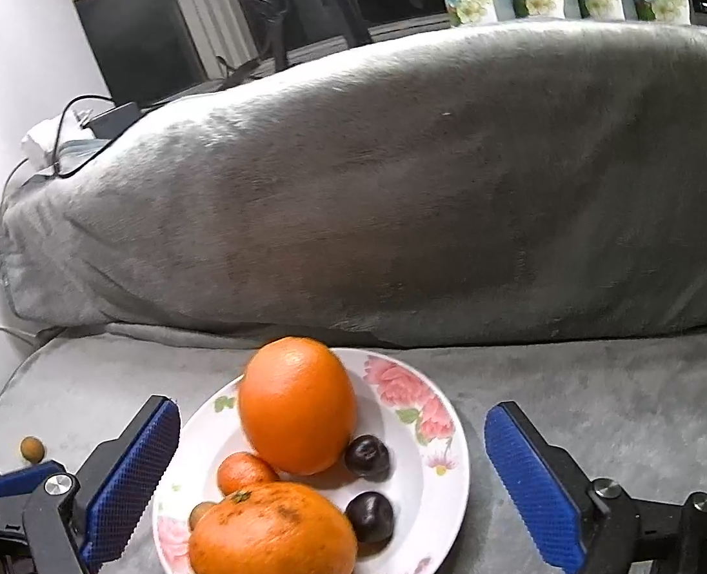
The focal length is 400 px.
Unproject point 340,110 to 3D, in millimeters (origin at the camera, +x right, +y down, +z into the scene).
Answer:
(-6, -91, 191)

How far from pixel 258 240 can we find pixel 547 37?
0.673ft

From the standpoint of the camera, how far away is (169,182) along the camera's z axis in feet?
0.78

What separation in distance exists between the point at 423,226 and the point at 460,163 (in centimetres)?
4.2

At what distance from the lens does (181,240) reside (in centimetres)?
26.5

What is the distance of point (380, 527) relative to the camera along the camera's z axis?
16.3 cm

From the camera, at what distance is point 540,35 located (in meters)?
0.15

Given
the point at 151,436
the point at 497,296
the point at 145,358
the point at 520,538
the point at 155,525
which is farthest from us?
the point at 145,358

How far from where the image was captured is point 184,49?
835mm

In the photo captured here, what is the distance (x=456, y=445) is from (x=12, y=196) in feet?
1.95

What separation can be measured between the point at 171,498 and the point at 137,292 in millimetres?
211

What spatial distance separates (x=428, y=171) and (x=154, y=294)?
0.26 meters

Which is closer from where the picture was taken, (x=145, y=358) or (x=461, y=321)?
(x=461, y=321)

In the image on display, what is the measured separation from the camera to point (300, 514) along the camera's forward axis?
0.14 metres

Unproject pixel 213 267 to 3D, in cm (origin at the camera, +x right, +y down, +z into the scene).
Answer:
(-10.0, -1.4, 27.3)

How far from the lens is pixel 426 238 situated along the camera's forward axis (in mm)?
222

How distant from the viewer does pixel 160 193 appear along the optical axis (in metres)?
0.25

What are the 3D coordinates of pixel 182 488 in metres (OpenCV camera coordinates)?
(-0.102, 0.123, 0.203)

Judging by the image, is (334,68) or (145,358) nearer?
(334,68)

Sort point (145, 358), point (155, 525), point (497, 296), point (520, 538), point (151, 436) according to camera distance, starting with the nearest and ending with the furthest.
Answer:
point (151, 436), point (520, 538), point (155, 525), point (497, 296), point (145, 358)

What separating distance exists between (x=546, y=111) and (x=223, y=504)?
0.768 ft

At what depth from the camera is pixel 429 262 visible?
0.758ft

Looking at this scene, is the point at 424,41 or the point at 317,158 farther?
the point at 317,158
